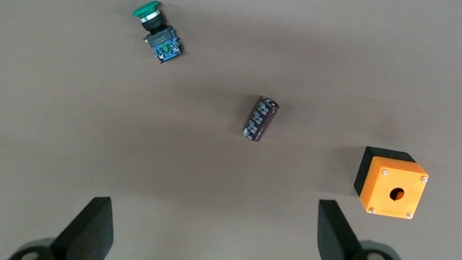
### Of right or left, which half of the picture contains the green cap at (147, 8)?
left

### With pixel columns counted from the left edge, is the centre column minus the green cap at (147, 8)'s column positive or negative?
positive

